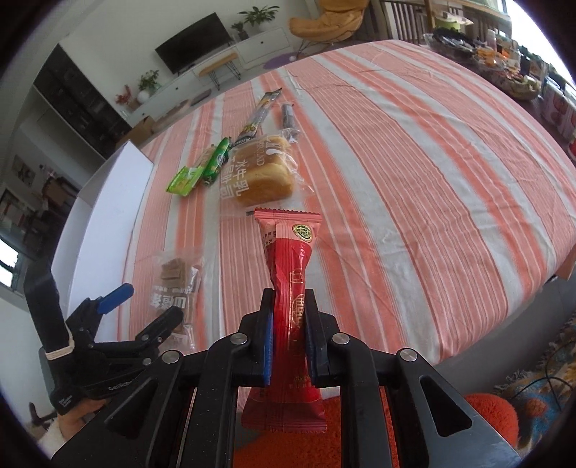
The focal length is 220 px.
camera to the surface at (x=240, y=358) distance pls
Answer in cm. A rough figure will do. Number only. 7
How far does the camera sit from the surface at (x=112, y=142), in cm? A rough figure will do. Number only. 237
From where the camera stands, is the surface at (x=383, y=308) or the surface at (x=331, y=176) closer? surface at (x=383, y=308)
